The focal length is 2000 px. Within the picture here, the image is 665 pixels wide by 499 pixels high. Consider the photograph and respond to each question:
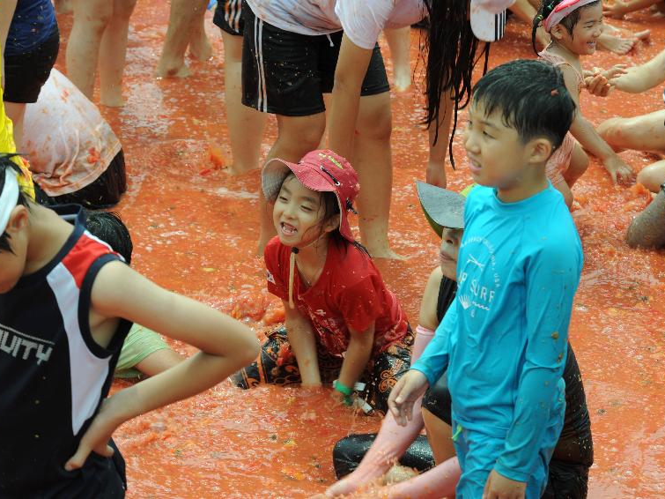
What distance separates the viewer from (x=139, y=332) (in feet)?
22.7

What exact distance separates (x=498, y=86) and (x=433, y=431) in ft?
4.36

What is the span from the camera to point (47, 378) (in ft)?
12.5

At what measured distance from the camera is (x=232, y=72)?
33.4ft

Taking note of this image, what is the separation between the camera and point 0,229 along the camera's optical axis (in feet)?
11.3

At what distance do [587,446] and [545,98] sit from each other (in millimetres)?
1268

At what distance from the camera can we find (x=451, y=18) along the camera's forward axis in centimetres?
731

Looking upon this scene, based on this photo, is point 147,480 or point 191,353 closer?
point 147,480

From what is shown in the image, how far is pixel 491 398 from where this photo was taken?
4501mm

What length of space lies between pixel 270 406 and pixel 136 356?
0.53 meters

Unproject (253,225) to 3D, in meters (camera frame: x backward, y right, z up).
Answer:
(-9.30, -0.37, 0.11)

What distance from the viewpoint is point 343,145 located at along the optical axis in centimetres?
775

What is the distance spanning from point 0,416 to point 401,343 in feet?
10.0

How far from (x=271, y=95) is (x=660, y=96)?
4.73 m

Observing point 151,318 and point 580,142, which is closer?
point 151,318

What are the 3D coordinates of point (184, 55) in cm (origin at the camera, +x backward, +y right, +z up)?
(-1295, -96, 125)

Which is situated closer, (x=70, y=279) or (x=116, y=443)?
(x=70, y=279)

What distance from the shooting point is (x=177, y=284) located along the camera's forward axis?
8.21 meters

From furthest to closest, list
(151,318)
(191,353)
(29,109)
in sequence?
(29,109), (191,353), (151,318)

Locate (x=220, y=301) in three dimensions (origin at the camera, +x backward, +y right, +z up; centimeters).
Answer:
(-797, -44, -20)

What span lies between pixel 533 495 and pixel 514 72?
99 cm

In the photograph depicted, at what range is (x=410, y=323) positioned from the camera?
25.5 ft

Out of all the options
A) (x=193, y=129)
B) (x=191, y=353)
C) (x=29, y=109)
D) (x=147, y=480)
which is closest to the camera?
(x=147, y=480)
